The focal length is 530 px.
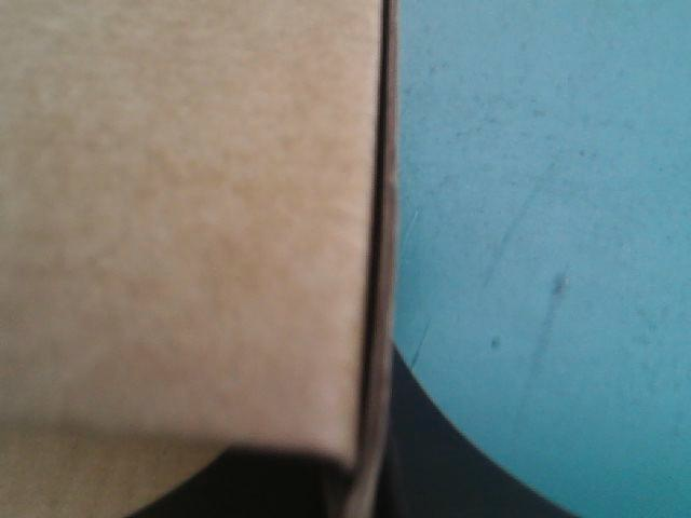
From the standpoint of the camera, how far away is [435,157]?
23.6 centimetres

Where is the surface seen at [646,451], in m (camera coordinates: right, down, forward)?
(0.138, 0.099, 0.246)

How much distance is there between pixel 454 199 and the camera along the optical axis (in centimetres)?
23.8

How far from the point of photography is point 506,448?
24.6 centimetres

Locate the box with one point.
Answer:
(183, 215)

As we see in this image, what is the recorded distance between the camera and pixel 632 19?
0.757 ft

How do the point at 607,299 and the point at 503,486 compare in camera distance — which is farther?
the point at 607,299

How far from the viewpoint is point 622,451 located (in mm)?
246

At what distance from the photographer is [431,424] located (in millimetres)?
83

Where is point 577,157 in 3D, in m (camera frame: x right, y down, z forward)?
(0.102, -0.034, 0.236)

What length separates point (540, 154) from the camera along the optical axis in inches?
9.28

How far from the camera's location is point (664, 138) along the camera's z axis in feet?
0.770

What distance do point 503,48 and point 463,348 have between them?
0.134 m

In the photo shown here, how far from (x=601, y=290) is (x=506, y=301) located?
42mm

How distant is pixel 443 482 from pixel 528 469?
0.685ft

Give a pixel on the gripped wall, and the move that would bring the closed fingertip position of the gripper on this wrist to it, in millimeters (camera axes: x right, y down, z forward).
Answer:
(540, 215), offset (86, -40, 115)

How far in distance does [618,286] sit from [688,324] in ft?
0.119

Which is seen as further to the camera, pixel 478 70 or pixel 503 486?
pixel 478 70
